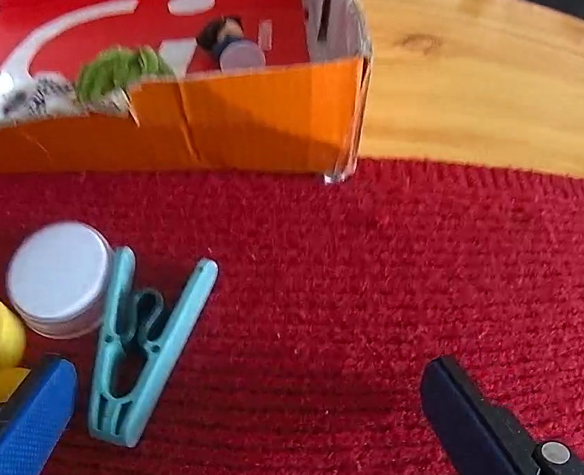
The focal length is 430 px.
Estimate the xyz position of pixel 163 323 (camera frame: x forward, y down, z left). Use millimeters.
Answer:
(119, 25, 37)

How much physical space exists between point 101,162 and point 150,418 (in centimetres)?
9.9

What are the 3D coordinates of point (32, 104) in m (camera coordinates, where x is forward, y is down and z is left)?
(0.161, -0.061, 0.115)

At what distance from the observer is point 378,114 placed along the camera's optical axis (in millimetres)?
202

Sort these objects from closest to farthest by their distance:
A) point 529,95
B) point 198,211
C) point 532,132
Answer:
1. point 198,211
2. point 532,132
3. point 529,95

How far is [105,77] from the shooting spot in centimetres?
15.6

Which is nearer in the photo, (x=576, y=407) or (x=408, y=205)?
(x=576, y=407)

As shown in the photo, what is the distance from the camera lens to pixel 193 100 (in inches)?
4.75

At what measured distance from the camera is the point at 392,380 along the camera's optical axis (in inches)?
4.77

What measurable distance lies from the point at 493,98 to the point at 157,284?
208mm

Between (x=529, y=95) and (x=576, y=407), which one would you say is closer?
(x=576, y=407)

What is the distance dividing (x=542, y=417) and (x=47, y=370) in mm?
147

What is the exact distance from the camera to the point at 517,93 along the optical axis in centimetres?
23.2

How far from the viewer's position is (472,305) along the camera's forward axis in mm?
138

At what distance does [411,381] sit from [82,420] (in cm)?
9.8

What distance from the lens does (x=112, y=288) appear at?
4.71 inches

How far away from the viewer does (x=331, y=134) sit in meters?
0.15

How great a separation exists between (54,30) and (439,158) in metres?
0.26

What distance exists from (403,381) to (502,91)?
7.66 inches

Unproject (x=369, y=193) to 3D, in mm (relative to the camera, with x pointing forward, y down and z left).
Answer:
(164, -17, -30)

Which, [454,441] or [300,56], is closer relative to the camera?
[454,441]

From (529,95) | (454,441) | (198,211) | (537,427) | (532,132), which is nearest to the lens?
(454,441)

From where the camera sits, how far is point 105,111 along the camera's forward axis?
0.11m
